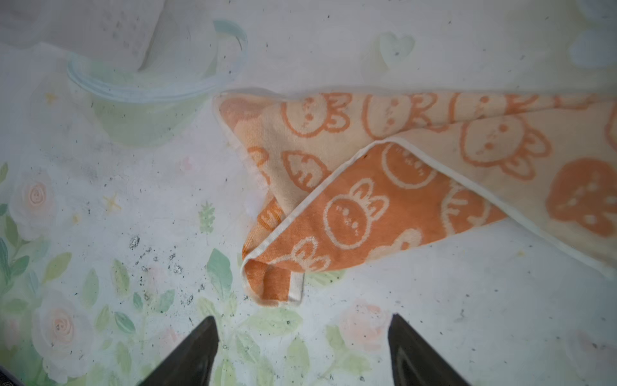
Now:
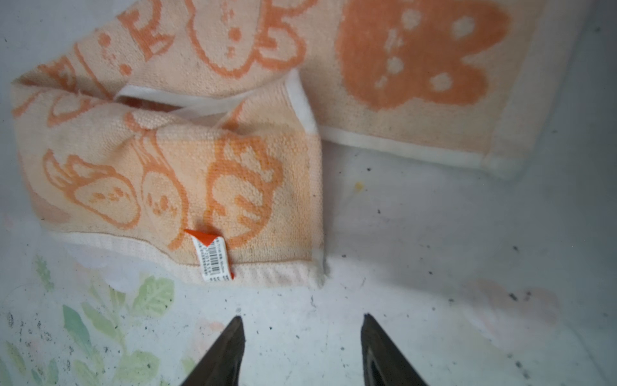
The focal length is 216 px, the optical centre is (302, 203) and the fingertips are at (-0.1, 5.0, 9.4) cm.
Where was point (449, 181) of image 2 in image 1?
[579, 271]
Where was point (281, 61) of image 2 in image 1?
[517, 173]
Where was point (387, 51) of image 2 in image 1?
[573, 194]
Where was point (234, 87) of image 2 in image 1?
[468, 170]
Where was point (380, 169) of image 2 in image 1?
[538, 249]
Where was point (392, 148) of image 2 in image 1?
[554, 242]
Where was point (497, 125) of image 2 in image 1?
[614, 253]
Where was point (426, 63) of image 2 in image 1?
[586, 207]
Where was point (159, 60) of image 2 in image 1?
[431, 134]
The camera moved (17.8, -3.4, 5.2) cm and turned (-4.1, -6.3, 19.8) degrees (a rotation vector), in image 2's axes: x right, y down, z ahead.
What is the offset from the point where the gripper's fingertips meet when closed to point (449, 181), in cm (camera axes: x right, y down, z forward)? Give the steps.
Same point in image 1: (579, 271)
Lens distortion: small
With the camera's turn undone = (579, 271) rotated by (4.1, 6.3, -19.8) degrees = (657, 147)
Disparity in x = 657 - 449 = 208 px
Pixels from centre = 657 - 302 = 355 px
Depth = (focal length * move right - pixels from centre * move ahead) / disparity = (216 * 17.8 - 355 * 5.2) / 208 = (3844.8 - 1846) / 208 = 1998.8 / 208 = 9.6 cm
Right of the camera = (x - centre x) * depth / focal length = (449 - 302) * 9.6 / 216 = 6.5 cm
Down from the camera = (y - centre y) * depth / focal length = (181 - 203) * 9.6 / 216 = -1.0 cm
Offset = (right, down, depth) - fingertips = (6.5, -1.0, 9.6) - (-0.1, 5.0, 9.4) = (6.6, -6.0, 0.2) cm
Is that point where the fingertips would close? no
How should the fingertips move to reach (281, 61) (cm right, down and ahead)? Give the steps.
Same point in image 1: (517, 173)
Lens distortion: small
With the camera's turn undone = (517, 173) rotated by (4.1, 6.3, -19.8) degrees = (546, 65)
Disparity in x = 546 - 281 = 265 px
Pixels from centre = 546 - 302 = 244 px
Depth = (focal length * move right - pixels from centre * move ahead) / disparity = (216 * 17.8 - 244 * 5.2) / 265 = (3844.8 - 1268.8) / 265 = 2576 / 265 = 9.7 cm
Right of the camera ~ -1.0 cm
Down from the camera ~ -6.0 cm
Offset = (right, down, depth) - fingertips = (-1.0, -6.0, 9.7) - (-0.1, 5.0, 9.4) = (-0.9, -11.0, 0.3) cm
Is that point where the fingertips would close? no
